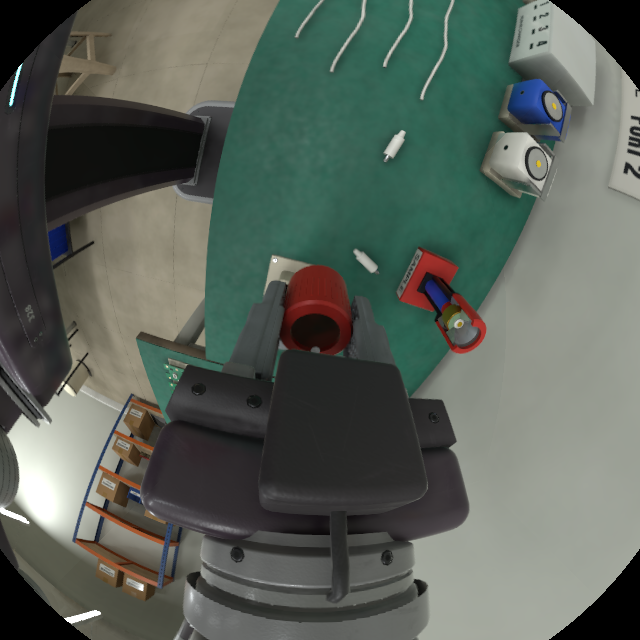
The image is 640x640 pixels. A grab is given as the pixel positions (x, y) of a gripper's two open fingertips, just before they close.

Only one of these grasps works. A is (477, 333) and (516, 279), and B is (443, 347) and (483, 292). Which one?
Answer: B

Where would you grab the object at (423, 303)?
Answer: [[435, 335], [477, 303]]

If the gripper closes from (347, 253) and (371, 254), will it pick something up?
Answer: No

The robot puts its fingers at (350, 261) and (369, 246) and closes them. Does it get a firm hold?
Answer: Yes

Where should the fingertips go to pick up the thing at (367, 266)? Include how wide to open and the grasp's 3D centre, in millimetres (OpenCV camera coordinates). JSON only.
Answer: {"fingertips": [[357, 269], [376, 252]], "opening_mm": 34, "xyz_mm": [60, -76, 295]}

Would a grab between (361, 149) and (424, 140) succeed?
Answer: Yes

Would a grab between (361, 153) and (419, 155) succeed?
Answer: Yes

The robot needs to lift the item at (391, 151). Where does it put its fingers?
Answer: [[380, 137], [405, 154]]

